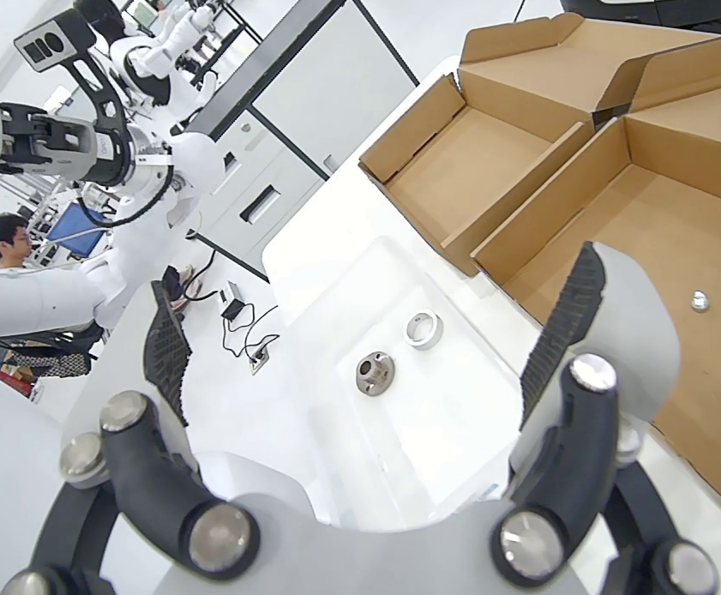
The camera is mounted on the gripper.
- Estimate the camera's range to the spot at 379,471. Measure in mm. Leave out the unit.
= 466
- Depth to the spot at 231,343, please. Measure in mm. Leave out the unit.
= 2367
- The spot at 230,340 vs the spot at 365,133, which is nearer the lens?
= spot at 365,133
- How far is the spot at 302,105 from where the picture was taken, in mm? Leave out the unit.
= 944
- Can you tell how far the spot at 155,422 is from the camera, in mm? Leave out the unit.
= 77
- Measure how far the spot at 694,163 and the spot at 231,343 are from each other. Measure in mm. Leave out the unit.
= 2306
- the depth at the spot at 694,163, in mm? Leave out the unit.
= 349
